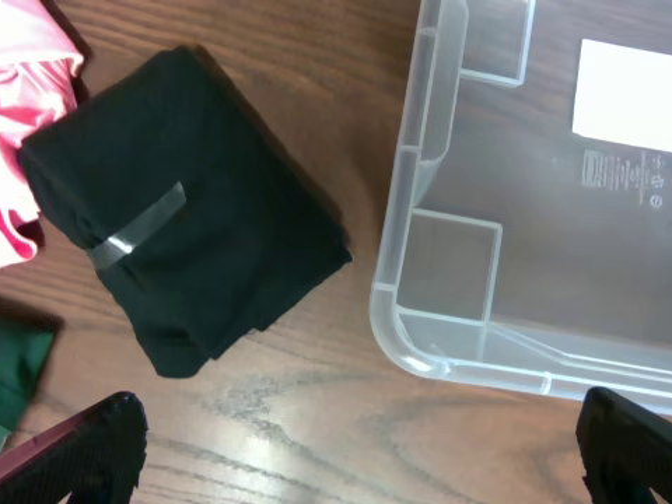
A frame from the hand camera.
How far are point (577, 270) and point (13, 164) from each other?
[a] 183 mm
[b] 370 mm
[b] 370 mm
Tell me whether point (427, 86) is closer to the camera than point (220, 123).
[a] No
[b] Yes
[b] Yes
Which is farther from the spot the photo was taken from, point (13, 164) or point (577, 270)?
[a] point (13, 164)
[b] point (577, 270)
[b] point (577, 270)
Find the real distance, not the image one, between point (427, 86) and point (91, 286).
[a] 514 mm
[b] 2166 mm
[c] 1055 mm
[d] 250 mm
[d] 250 mm
Does point (524, 178) fall at a range of less than 400 mm from the camera?
[a] No
[b] Yes
[b] Yes
What's the as-the-crow-flies distance from point (524, 178) to point (220, 123)?
[a] 210 mm
[b] 437 mm
[c] 100 mm
[a] 210 mm
Depth to point (101, 46), please.
[a] 319 mm
[b] 188 mm
[a] 319 mm
Depth estimate for point (91, 286), please.
[a] 307 mm
[b] 529 mm
[c] 912 mm
[a] 307 mm
